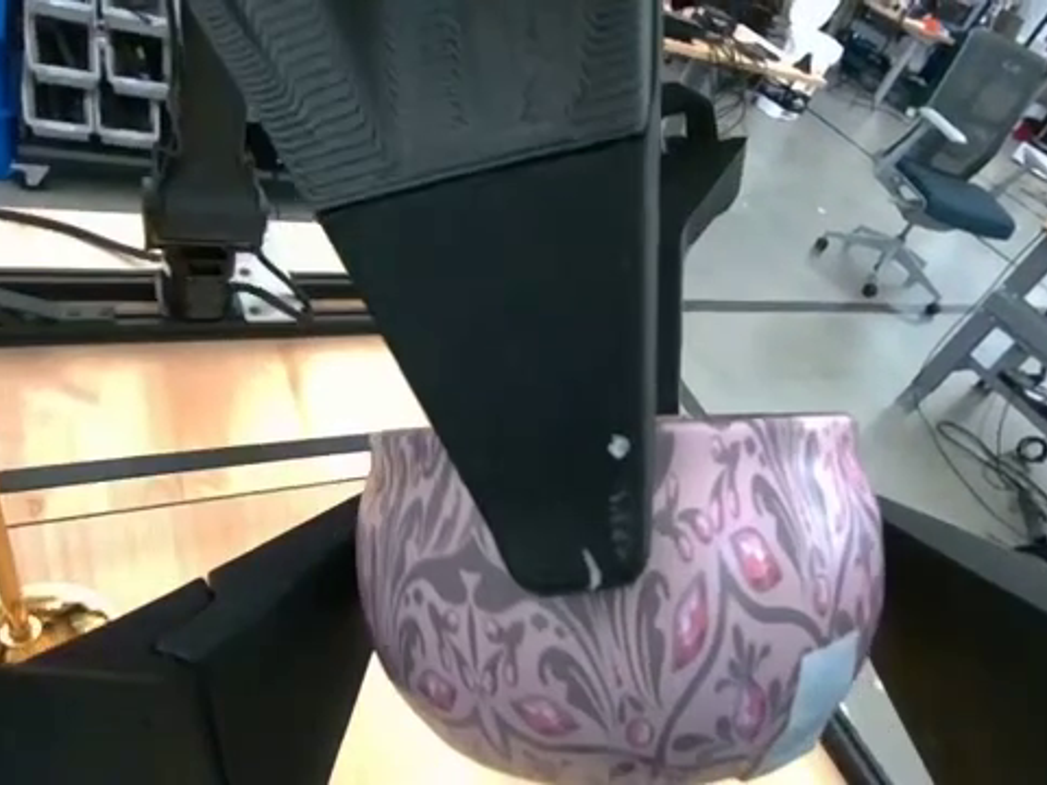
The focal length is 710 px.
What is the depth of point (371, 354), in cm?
66.8
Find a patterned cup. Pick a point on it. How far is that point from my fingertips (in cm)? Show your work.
Where the fingertips would meet: at (609, 517), depth ≈ 10.9 cm
Patterned cup: at (672, 679), depth ≈ 6.9 cm
Forward = object depth − fingertip depth = 6.9 − 10.9 = -4.0 cm
Right of the fingertips ≈ 0.2 cm
Down from the fingertips ≈ 0.9 cm
Straight-line distance = √(forward² + right² + down²) = √((-4.0)² + 0.2² + 0.9²) = 4.1 cm
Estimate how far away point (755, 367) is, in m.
2.642
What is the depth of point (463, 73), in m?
0.051
